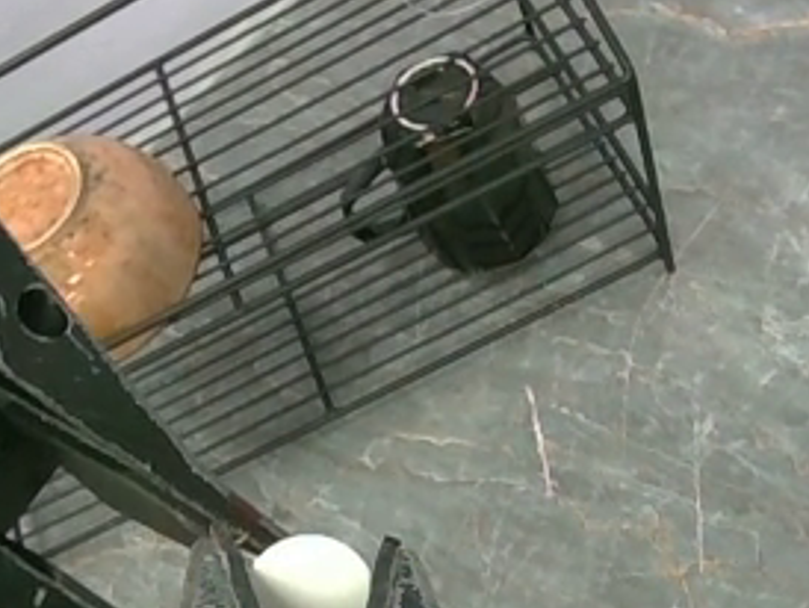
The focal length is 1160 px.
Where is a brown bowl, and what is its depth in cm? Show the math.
Location: (90, 208)
Opposite edges: (39, 143), (173, 304)
Size in the image = √((173 - 39)² + (304 - 143)²) = 209 px
Real size ≈ 10.3 cm
Depth = focal length × real size / size in the image = 1160 × 10.3 / 209 = 57.2 cm
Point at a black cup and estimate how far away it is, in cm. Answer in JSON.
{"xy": [456, 143], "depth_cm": 60.1}
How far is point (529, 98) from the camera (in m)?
0.733
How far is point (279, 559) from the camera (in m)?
0.135
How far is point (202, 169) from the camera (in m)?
0.811
